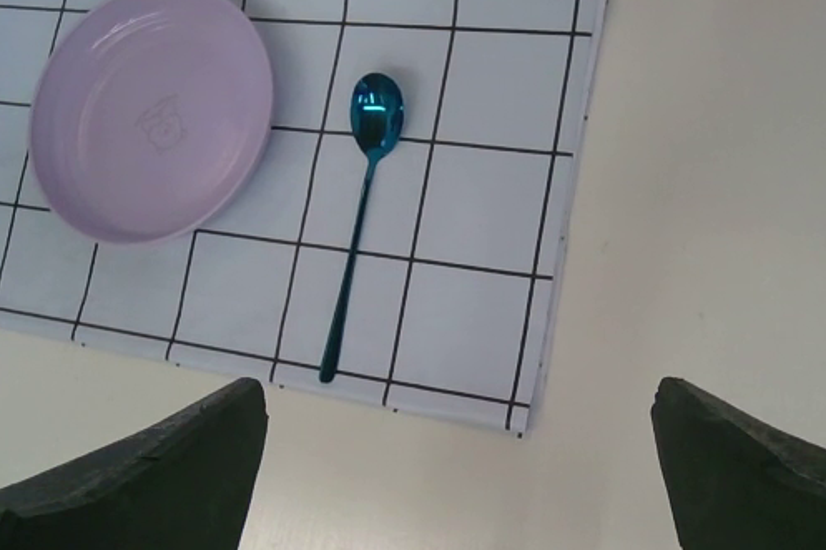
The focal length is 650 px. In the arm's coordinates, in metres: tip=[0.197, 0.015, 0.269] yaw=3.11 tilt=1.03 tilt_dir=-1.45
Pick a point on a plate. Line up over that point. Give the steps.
Plate: pixel (152, 108)
Spot straight below the gripper: (561, 391)
Gap right in the picture ≈ -0.302 m
Gap up in the picture ≈ 0.212 m
Picture right, in the arm's axes = (cos(yaw), sin(yaw)) = (cos(3.11), sin(3.11)) = (-1.000, 0.032)
Picture up, in the arm's axes = (-sin(yaw), cos(yaw)) = (-0.032, -1.000)
Move = gap right * picture right + gap up * picture up = -0.302 * (-1.000, 0.032) + 0.212 * (-0.032, -1.000) = (0.295, -0.222) m
Target = tip + move = (0.197, 0.015) + (0.295, -0.222) = (0.492, -0.207) m
Length of the move = sqrt(0.295^2 + (-0.222)^2) = 0.369 m
Lined up before the move (within 0.02 m)? 0.369 >= 0.02, so no
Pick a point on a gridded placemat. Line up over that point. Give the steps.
Gridded placemat: pixel (487, 44)
Spot straight below the gripper: (561, 391)
Gap right in the picture ≈ -0.046 m
Gap up in the picture ≈ 0.236 m
Picture right, in the arm's axes = (cos(yaw), sin(yaw)) = (cos(3.11), sin(3.11)) = (-1.000, 0.032)
Picture up, in the arm's axes = (-sin(yaw), cos(yaw)) = (-0.032, -1.000)
Move = gap right * picture right + gap up * picture up = -0.046 * (-1.000, 0.032) + 0.236 * (-0.032, -1.000) = (0.038, -0.237) m
Target = tip + move = (0.197, 0.015) + (0.038, -0.237) = (0.235, -0.222) m
Length of the move = sqrt(0.038^2 + (-0.237)^2) = 0.240 m
Lined up before the move (within 0.02 m)? 0.240 >= 0.02, so no
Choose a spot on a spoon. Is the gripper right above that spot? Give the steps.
Spoon: pixel (378, 105)
Spot straight below the gripper: (561, 391)
Gap right in the picture ≈ -0.113 m
Gap up in the picture ≈ 0.185 m
Picture right, in the arm's axes = (cos(yaw), sin(yaw)) = (cos(3.11), sin(3.11)) = (-1.000, 0.032)
Picture up, in the arm's axes = (-sin(yaw), cos(yaw)) = (-0.032, -1.000)
Move = gap right * picture right + gap up * picture up = -0.113 * (-1.000, 0.032) + 0.185 * (-0.032, -1.000) = (0.107, -0.189) m
Target = tip + move = (0.197, 0.015) + (0.107, -0.189) = (0.304, -0.174) m
Length of the move = sqrt(0.107^2 + (-0.189)^2) = 0.217 m
Lined up (within 0.02 m)? 0.217 >= 0.02, so no
